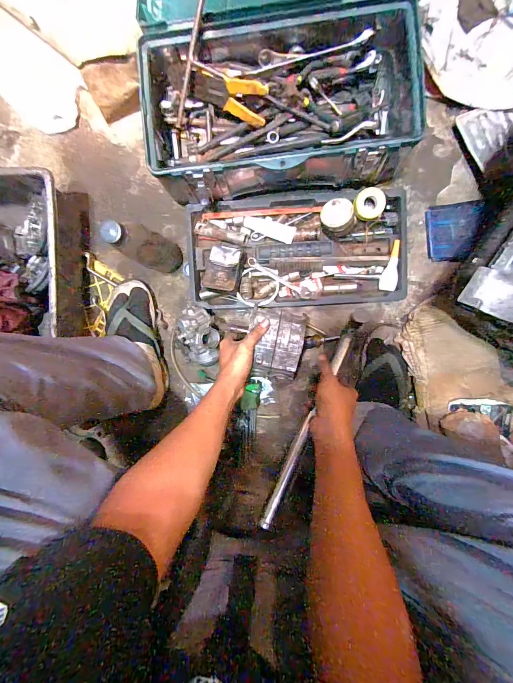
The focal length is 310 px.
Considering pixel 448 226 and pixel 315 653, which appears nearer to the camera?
pixel 315 653

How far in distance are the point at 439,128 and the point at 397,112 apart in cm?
10.3

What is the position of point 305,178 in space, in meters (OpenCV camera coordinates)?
(0.093, -0.307, 0.585)

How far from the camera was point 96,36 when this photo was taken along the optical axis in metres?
0.525

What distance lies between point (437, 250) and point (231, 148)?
1.441ft

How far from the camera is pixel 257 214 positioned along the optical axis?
63.2cm

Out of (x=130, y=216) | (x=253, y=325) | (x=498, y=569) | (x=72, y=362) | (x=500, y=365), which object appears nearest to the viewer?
(x=498, y=569)

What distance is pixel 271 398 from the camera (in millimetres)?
666

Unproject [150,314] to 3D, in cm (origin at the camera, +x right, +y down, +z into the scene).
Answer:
(-22.1, -5.7, 65.1)

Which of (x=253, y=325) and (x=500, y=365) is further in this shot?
(x=500, y=365)

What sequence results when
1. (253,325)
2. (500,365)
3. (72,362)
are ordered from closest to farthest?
(72,362)
(253,325)
(500,365)

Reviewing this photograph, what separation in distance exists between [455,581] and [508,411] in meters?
0.427

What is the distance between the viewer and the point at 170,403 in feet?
2.220

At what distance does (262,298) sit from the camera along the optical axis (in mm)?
640

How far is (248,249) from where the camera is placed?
63.3 cm

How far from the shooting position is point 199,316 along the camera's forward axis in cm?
60.1

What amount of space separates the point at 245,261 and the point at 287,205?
140mm

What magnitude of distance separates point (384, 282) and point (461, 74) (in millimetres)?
410

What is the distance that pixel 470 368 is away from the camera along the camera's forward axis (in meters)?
0.615

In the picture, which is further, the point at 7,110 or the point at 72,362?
the point at 7,110

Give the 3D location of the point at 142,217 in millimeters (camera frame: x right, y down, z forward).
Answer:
(-253, -276, 695)

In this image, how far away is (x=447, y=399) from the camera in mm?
612

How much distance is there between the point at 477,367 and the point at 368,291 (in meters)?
0.259
